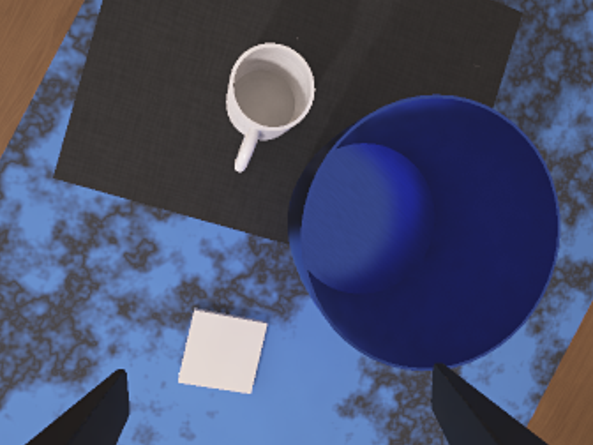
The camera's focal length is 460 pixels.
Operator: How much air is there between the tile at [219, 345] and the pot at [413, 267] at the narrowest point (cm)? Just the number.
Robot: 6
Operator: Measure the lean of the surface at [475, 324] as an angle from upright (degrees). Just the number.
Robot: 3
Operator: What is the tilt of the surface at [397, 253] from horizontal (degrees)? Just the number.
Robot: 0
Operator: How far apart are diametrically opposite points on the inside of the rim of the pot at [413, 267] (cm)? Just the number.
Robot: 19
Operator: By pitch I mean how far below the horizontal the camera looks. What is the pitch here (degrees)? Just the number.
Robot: 79
